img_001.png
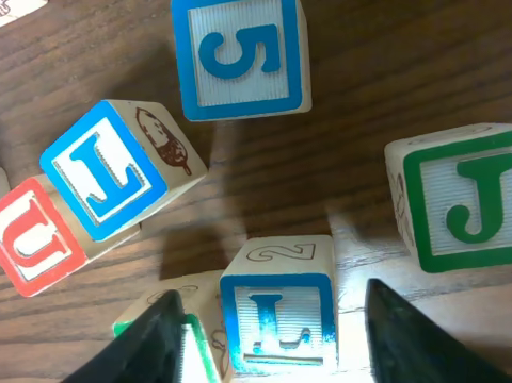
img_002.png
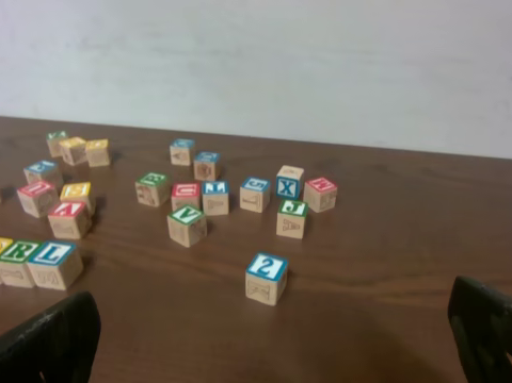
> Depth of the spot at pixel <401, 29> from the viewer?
498 millimetres
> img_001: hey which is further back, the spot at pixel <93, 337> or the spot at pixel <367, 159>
the spot at pixel <93, 337>
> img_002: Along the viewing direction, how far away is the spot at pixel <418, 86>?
534 millimetres
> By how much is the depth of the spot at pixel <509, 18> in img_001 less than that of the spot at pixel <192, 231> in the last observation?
272 millimetres
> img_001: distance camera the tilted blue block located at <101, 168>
96 millimetres
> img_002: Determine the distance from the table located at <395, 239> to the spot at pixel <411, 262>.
36 millimetres
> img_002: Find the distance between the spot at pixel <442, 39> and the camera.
494 millimetres
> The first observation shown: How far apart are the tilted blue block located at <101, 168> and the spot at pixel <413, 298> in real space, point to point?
106 millimetres
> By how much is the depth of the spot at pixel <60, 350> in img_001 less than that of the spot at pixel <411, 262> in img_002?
201 millimetres
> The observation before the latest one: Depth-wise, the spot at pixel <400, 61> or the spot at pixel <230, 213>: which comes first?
the spot at pixel <400, 61>
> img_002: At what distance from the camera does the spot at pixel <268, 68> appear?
563 millimetres
